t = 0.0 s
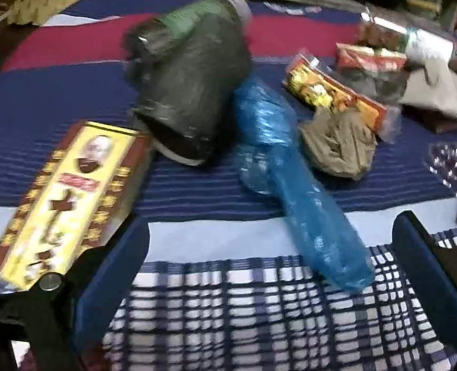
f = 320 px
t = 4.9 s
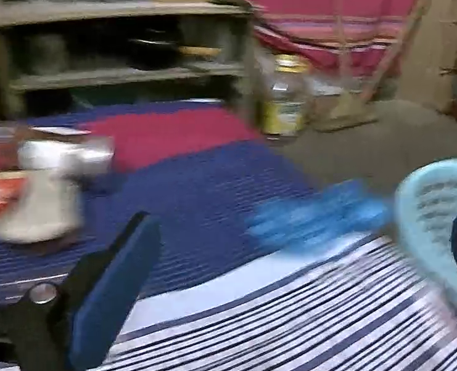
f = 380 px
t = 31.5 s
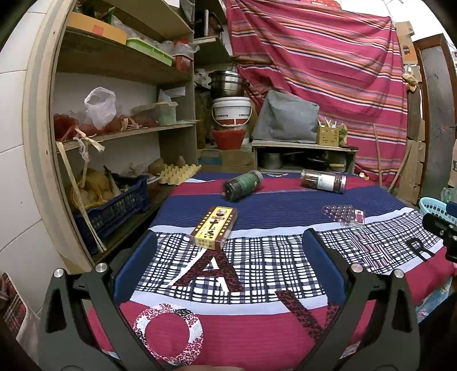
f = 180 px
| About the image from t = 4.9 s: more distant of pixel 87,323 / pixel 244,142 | Pixel 244,142 |
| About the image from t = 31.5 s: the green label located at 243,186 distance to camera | 46.8 cm |
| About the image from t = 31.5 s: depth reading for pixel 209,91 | 129.2 cm |
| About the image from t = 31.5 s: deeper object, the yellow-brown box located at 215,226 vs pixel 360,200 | Pixel 360,200 |
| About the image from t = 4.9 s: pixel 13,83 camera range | 93.7 cm |
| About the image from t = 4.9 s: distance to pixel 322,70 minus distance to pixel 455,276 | 130.6 cm |
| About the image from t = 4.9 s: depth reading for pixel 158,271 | 31.3 cm |
